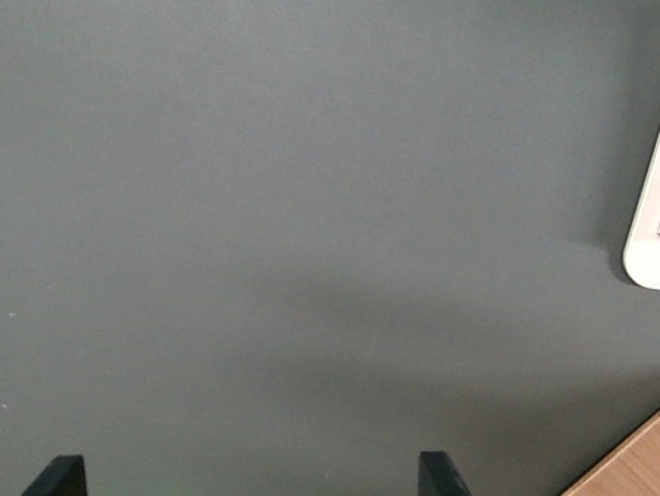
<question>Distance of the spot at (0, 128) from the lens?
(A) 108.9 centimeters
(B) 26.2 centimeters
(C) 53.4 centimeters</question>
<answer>C</answer>
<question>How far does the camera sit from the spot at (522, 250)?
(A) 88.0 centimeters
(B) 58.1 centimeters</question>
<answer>B</answer>
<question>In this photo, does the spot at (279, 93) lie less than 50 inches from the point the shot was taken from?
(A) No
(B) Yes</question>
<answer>B</answer>
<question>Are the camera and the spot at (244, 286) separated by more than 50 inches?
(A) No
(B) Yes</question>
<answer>A</answer>
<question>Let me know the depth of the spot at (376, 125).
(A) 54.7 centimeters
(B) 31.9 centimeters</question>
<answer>A</answer>
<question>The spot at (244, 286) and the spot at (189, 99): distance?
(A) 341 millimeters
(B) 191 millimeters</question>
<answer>B</answer>
